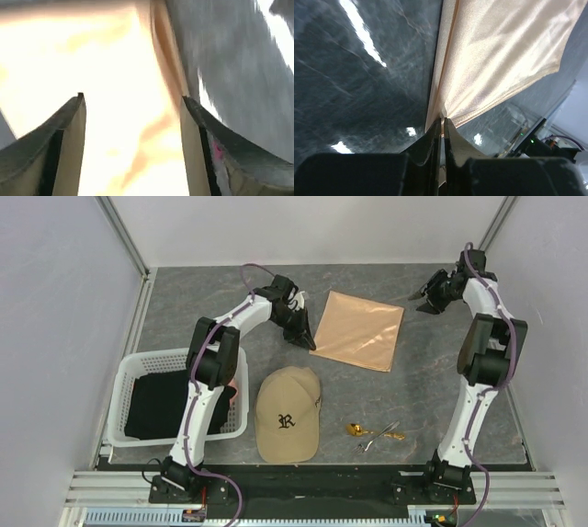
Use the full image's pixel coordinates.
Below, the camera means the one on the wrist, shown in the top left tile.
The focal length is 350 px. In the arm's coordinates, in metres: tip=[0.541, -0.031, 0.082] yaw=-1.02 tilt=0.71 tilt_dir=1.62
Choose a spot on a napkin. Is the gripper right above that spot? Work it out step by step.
Napkin: at (76, 53)
Where the gripper would land: (207, 40)
Offset right in the picture: about -0.105 m
Offset up in the picture: about -0.045 m
Picture right, in the arm's axes = (cos(yaw), sin(yaw)) = (cos(-1.02), sin(-1.02)) = (0.523, -0.852)
Picture up, in the arm's axes = (-sin(yaw), cos(yaw)) = (0.852, 0.523)
Move = offset right * picture right + offset up * picture up = -0.105 * (0.523, -0.852) + (-0.045) * (0.852, 0.523) = (-0.093, 0.066) m
Target = tip + move = (0.541, -0.031) + (-0.093, 0.066) = (0.448, 0.035) m
Length of the move = sqrt((-0.093)^2 + 0.066^2) = 0.114 m
Lined up (within 0.02 m)? 0.114 >= 0.02, so no
